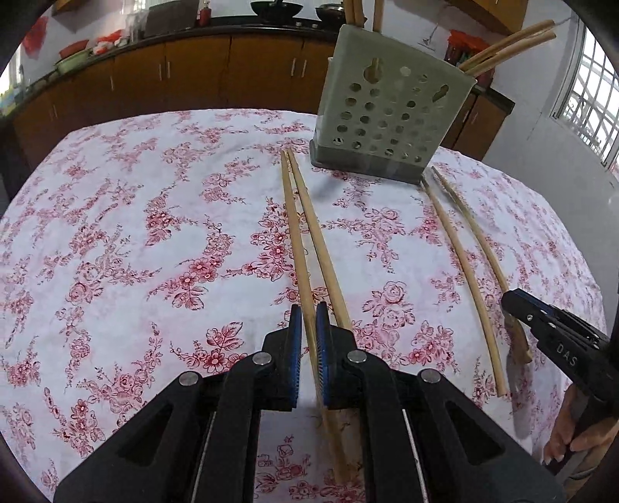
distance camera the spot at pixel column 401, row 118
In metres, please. 0.187 m.
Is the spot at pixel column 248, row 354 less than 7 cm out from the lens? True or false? False
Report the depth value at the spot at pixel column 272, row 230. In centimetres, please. Approximately 17.0 cm.
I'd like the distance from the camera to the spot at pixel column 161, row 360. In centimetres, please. Somewhere near 10.1 cm.
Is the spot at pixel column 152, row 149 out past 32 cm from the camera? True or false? False
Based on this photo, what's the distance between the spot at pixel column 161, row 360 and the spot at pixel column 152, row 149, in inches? approx 8.9 in
